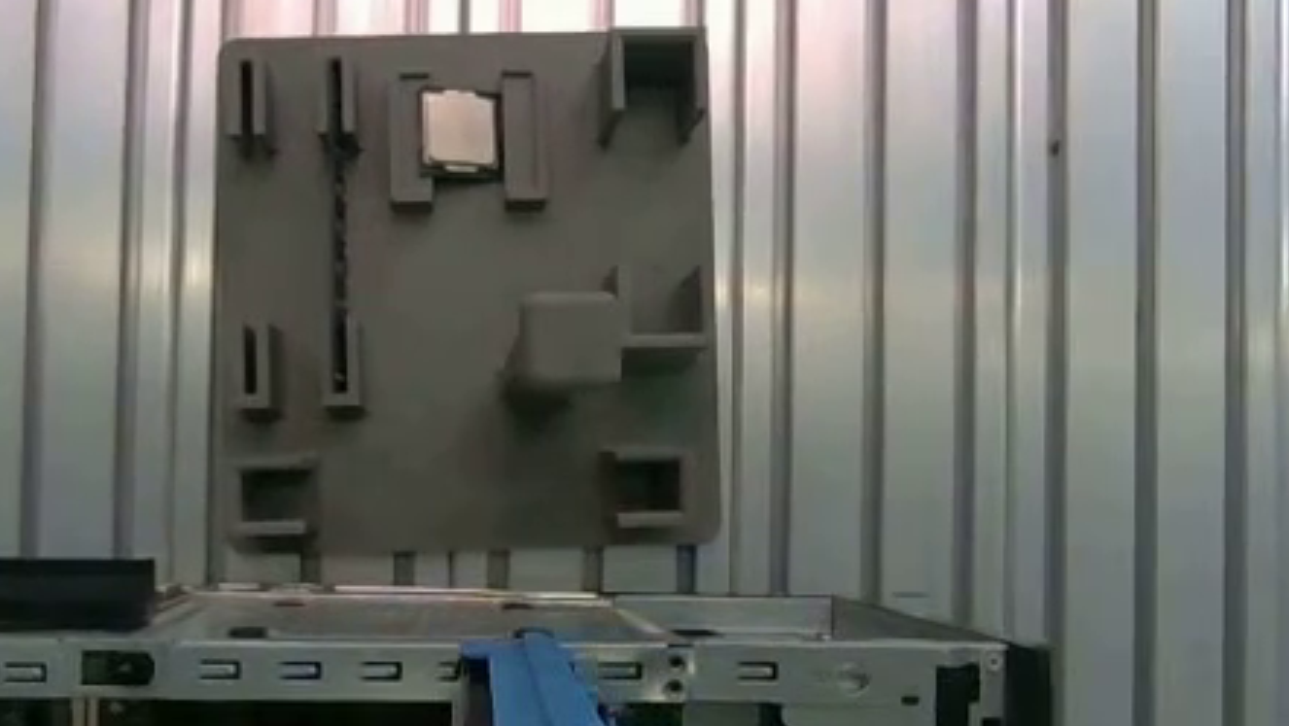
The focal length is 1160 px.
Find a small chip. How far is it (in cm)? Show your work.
Pixel: (459, 118)
Edge pixels: (459, 91), (459, 173)
Size in pixels = 173 - 91 = 82 px
True size ≈ 3.4 cm
Distance from the camera = focal length · true size / size in pixels = 1160 · 3.4 / 82 = 48.1 cm
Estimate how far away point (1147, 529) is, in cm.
49.8
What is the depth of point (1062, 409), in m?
0.499
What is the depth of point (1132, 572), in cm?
49.7
